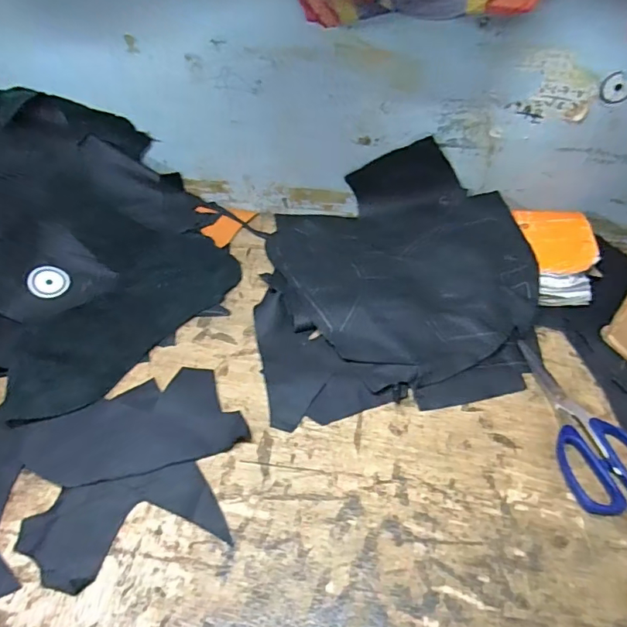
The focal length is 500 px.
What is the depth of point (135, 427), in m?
0.454
